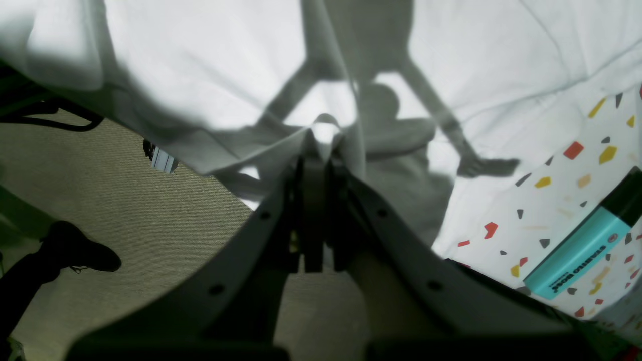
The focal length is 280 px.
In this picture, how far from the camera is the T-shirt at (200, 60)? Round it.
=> 10 cm
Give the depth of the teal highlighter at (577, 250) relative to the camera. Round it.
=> 17 cm
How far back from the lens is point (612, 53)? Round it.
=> 13 cm
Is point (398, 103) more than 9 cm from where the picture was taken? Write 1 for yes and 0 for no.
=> 1
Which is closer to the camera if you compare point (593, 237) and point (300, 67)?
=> point (300, 67)
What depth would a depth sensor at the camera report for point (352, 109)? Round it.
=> 12 cm
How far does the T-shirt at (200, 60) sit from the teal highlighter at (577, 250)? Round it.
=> 24 cm
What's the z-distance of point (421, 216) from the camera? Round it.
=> 16 cm
